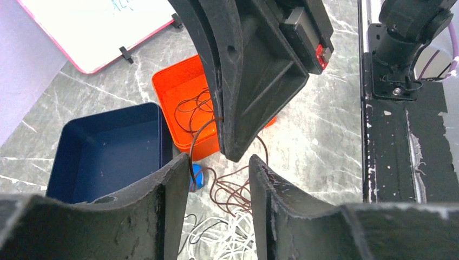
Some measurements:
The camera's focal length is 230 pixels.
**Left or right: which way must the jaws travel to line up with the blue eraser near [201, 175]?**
Left.

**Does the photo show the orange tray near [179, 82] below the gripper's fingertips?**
No.

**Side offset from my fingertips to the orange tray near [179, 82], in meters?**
It's 0.102 m to the left.

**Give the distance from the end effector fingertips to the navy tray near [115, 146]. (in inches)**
Distance is 14.4 in.

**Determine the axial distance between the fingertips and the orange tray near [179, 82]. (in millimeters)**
312 mm more.

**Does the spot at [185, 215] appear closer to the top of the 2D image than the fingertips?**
No.

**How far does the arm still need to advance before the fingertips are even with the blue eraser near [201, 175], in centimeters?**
Roughly 10.1 cm.

